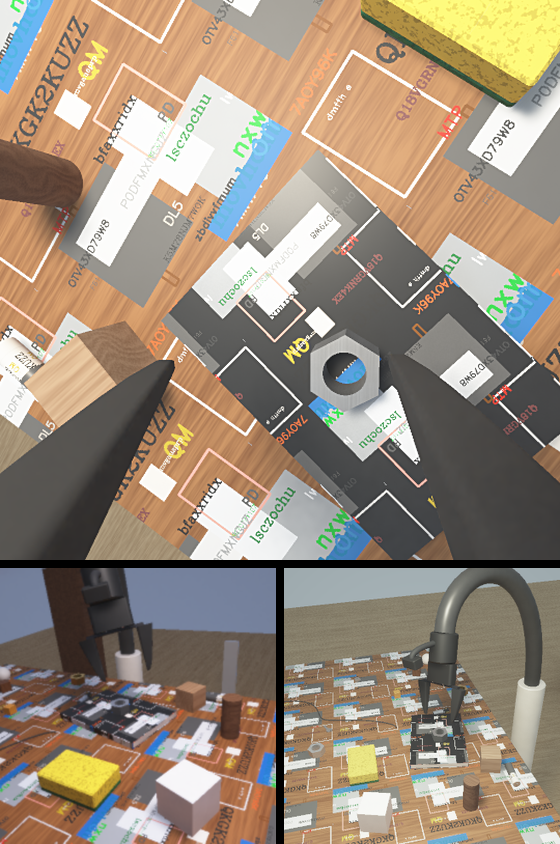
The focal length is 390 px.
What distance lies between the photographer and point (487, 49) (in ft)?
0.634

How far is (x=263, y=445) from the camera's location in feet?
0.886

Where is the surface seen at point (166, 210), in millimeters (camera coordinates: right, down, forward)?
(-76, -47, 273)

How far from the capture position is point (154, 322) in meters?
0.281

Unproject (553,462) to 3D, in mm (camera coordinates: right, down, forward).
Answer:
(168, 112, 230)

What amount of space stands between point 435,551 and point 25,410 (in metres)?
0.307

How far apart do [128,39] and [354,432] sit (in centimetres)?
29.6

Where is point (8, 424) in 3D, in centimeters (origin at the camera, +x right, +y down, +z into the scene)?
(-95.3, 50.6, 146.5)

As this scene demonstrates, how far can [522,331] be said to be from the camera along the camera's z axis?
228 millimetres

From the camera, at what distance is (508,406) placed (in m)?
0.220

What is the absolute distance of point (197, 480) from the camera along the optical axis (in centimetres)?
28.3

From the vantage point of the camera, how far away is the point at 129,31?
27.0 centimetres

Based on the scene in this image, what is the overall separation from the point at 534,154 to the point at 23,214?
13.49 inches

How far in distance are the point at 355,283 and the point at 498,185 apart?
0.341 ft

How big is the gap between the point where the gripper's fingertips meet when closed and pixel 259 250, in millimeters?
105

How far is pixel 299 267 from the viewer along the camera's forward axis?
241mm

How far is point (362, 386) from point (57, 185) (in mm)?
229

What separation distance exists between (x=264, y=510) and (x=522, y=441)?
0.174 m

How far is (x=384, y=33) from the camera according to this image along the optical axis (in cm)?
23.4
